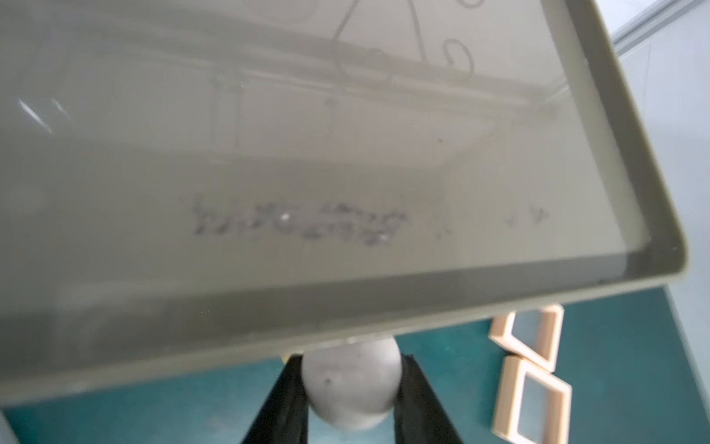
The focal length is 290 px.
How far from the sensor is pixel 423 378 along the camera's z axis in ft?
0.271

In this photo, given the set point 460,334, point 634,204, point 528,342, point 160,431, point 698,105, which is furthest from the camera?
point 698,105

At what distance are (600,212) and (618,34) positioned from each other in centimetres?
67.0

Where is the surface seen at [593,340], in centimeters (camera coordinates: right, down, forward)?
(28.9, 13.4, 35.9)

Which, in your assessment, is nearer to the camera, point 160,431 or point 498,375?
point 160,431

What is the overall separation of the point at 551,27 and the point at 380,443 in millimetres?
281

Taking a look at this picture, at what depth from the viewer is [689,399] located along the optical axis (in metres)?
0.397

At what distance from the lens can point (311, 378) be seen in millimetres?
77

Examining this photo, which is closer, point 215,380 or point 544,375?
point 215,380

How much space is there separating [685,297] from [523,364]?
376 millimetres

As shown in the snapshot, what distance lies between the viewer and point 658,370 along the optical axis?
0.389m

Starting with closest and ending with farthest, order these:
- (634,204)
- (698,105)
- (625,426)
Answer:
(634,204)
(625,426)
(698,105)

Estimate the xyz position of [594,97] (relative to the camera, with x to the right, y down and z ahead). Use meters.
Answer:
(0.085, -0.042, 0.103)

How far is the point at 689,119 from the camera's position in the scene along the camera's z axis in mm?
460

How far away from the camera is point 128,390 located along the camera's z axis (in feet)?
0.648

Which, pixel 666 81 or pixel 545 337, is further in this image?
pixel 666 81

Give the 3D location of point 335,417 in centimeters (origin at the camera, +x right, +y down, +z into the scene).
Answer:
(-0.5, 4.6, 7.5)

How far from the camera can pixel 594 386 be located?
342 millimetres

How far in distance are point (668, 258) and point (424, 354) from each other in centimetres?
21.9

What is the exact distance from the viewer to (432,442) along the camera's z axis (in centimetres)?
6.3

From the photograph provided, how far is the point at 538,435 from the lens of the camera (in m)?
0.301

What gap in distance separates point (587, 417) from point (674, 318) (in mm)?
243

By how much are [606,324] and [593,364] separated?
0.055 metres
